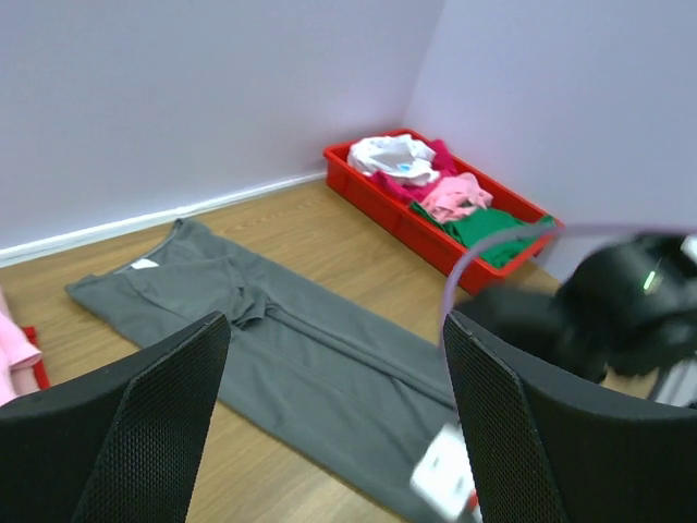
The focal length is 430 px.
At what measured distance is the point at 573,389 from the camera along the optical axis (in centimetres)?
8.0

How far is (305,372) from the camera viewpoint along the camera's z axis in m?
0.55

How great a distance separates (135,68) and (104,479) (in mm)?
612

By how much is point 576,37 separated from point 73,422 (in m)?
0.90

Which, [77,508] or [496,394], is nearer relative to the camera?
[77,508]

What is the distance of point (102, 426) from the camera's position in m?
0.08

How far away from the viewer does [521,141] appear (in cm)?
86.8

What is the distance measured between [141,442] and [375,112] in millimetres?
948

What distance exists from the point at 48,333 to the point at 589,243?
0.92 meters

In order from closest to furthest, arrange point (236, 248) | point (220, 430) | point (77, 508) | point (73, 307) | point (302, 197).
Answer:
1. point (77, 508)
2. point (220, 430)
3. point (73, 307)
4. point (236, 248)
5. point (302, 197)

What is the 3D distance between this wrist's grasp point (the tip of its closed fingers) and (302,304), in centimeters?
49.8

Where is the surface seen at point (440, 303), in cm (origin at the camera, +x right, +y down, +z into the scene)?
(15.0, 6.2, 71.8)

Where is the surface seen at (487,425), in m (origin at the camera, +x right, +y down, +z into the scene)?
(0.033, 0.039, 0.103)

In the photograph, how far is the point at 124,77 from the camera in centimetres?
55.3

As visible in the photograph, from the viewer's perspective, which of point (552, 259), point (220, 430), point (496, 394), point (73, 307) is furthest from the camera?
point (552, 259)

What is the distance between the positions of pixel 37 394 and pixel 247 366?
47.7cm

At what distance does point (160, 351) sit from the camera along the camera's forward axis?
0.10 metres

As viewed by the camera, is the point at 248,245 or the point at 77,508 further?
the point at 248,245

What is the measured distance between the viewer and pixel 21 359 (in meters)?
0.43

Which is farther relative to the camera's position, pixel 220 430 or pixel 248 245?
pixel 248 245

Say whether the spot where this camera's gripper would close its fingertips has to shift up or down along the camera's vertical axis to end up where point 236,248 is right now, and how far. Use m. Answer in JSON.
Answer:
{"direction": "up", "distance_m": 0.047}

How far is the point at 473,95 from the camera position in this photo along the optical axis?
90.3 centimetres

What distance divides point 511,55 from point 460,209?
0.33 meters

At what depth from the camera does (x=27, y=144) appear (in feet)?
1.73

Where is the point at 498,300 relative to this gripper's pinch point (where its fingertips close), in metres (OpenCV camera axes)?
(0.106, 0.004, 0.139)

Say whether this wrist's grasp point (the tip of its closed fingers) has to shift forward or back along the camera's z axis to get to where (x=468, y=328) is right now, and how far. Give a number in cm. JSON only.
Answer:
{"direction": "back", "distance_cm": 2.4}

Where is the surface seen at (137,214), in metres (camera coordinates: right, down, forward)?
(-0.353, -0.087, 0.701)
